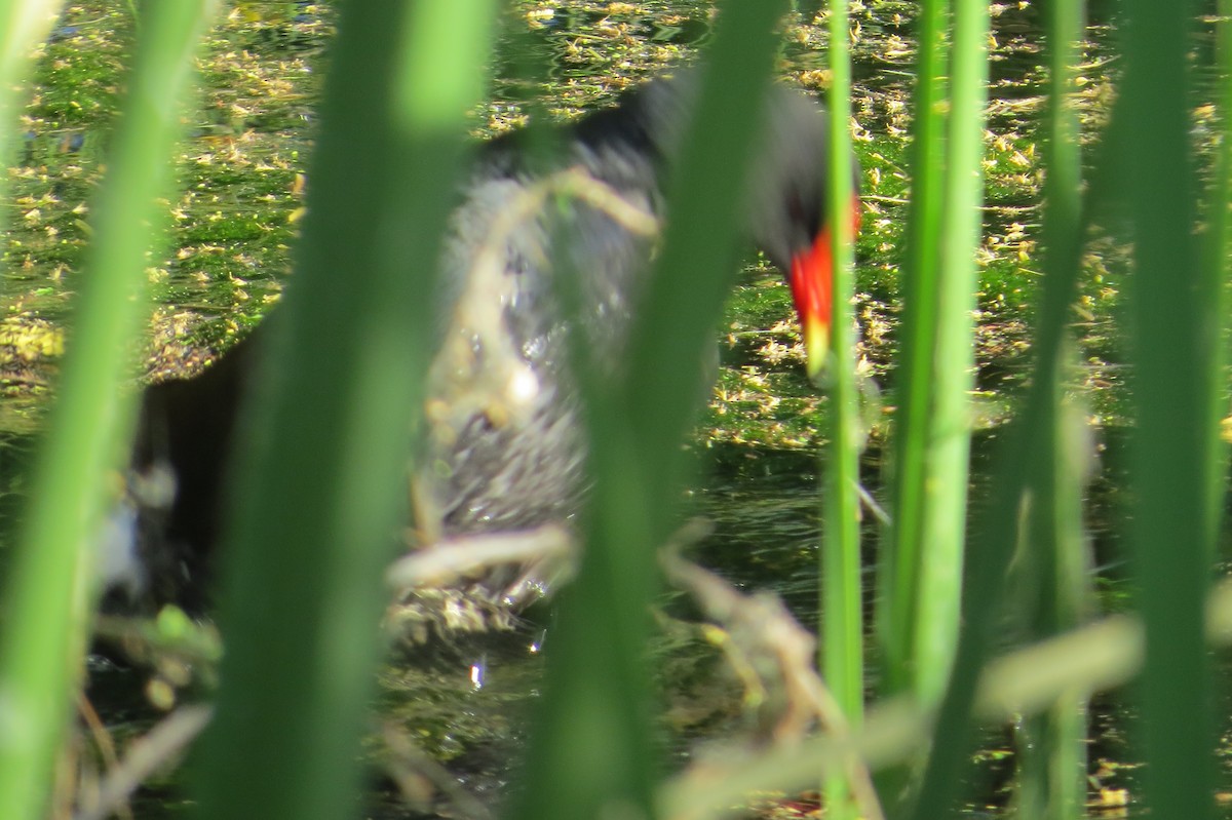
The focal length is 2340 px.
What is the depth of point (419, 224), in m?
0.31
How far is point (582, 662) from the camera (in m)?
0.31
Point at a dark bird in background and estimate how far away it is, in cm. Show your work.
Location: (504, 328)
Edges: (110, 575), (824, 131)
Apparent size = sqrt((824 - 110)^2 + (575 - 131)^2) = 841 px
True size ≈ 22.5 cm
Distance from the camera = focal length * true size / apparent size = 2340 * 22.5 / 841 = 62.6 cm
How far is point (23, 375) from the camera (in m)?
0.76
